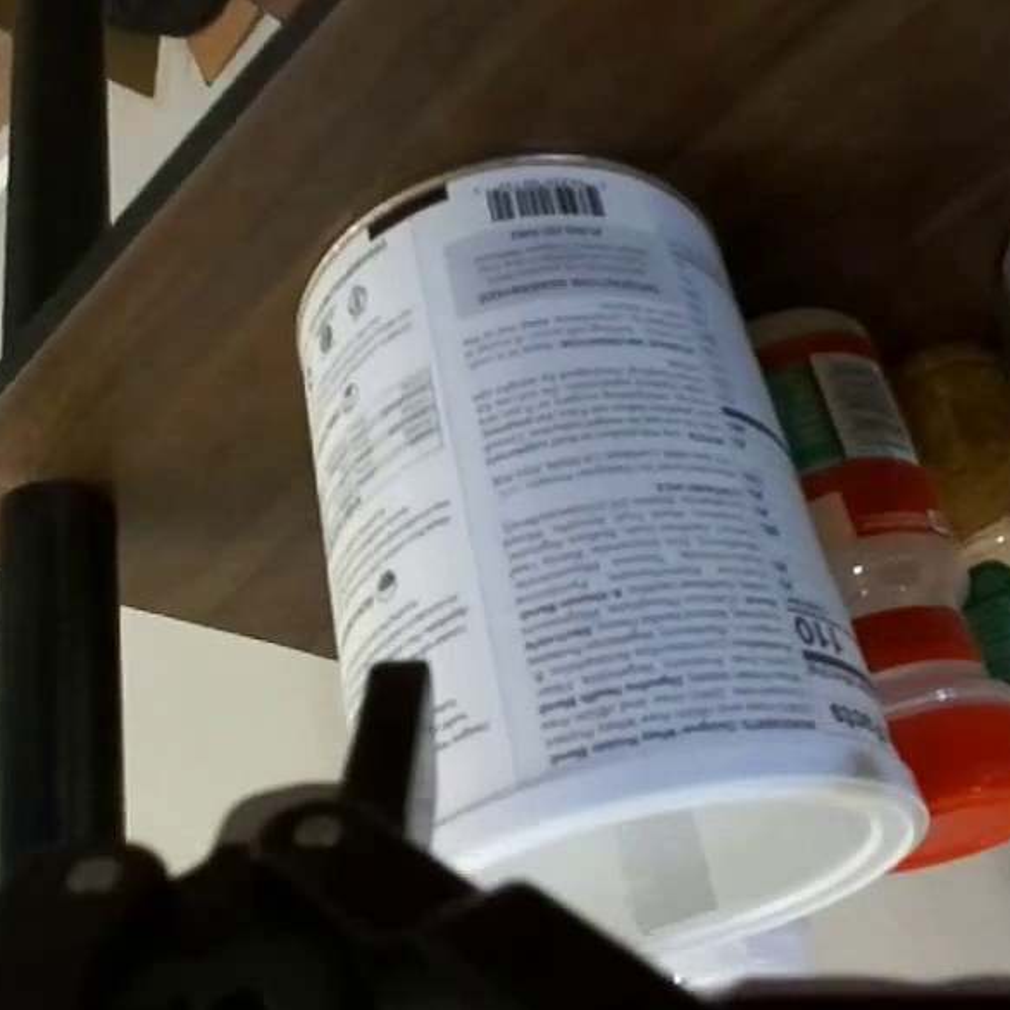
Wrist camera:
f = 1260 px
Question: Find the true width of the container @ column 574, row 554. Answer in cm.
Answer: 9.1 cm

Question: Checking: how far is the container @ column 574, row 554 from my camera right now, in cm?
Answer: 21.2 cm

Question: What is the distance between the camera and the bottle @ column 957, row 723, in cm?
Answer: 26.0 cm

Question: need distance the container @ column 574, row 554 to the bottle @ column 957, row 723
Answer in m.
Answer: 0.099 m

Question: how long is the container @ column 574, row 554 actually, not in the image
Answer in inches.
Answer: 6.8 in

